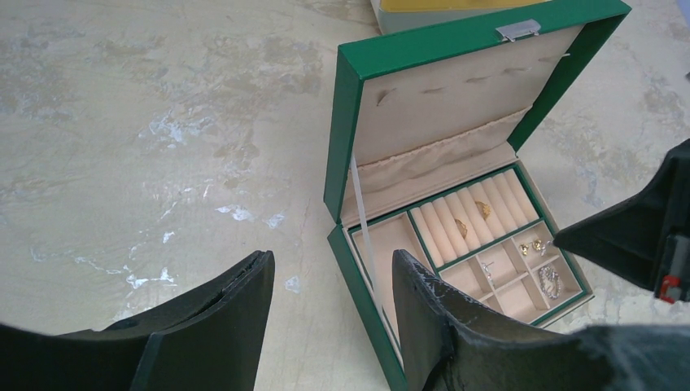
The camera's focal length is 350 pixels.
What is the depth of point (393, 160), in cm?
30.1
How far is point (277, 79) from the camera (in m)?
0.425
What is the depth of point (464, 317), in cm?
7.8
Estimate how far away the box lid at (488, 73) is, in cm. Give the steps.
Real size ~ 23.6 cm
Edges: (330, 138), (622, 18)
Size in pixels = sqrt((622 - 330)**2 + (138 - 18)**2) = 316 px
Distance from the camera = focal length * real size / size in pixels = 350 * 23.6 / 316 = 26.1 cm
